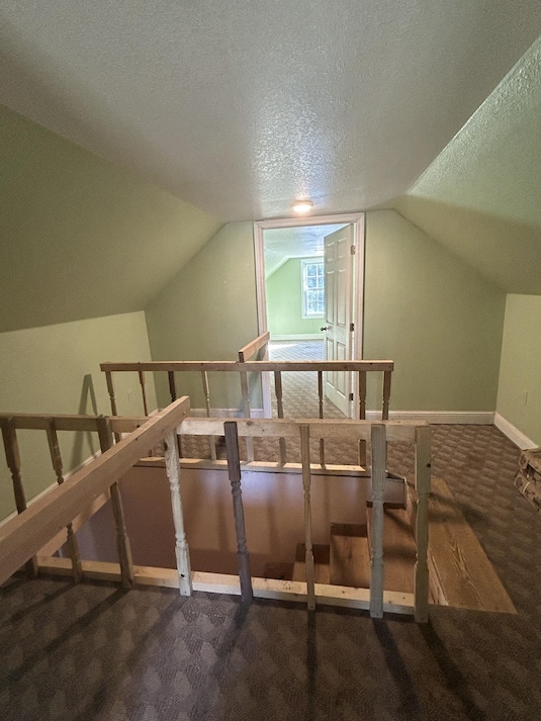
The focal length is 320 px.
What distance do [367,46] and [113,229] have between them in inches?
66.8

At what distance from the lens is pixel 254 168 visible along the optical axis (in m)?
1.84

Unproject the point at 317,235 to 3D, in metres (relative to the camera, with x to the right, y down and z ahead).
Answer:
(0.70, -1.90, 5.03)

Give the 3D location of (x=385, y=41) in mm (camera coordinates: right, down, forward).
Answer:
(317, -879, 934)

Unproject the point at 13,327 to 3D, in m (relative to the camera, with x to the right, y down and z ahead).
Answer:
(-1.70, -0.22, 2.11)

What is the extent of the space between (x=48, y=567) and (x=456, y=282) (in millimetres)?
3725

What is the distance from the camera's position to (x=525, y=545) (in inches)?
69.2

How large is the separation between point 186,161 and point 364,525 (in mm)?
2436

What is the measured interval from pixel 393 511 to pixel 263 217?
2792mm

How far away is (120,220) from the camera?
2.05m

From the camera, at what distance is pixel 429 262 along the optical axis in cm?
316

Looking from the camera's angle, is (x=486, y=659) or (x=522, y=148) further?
(x=522, y=148)

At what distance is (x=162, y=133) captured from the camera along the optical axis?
4.48 ft

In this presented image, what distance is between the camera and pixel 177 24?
32.4 inches

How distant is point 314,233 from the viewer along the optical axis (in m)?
4.81

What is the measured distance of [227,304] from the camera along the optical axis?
11.6 feet

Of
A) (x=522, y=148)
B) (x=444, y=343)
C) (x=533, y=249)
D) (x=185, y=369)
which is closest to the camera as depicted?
(x=522, y=148)

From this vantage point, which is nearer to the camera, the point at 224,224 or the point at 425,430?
the point at 425,430

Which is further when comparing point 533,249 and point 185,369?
point 185,369

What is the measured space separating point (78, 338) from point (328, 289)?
2804 mm

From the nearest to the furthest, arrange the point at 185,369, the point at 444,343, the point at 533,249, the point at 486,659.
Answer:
the point at 486,659
the point at 533,249
the point at 185,369
the point at 444,343

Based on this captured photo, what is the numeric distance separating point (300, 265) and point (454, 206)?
626 centimetres

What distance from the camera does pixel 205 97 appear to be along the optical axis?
1.13 m
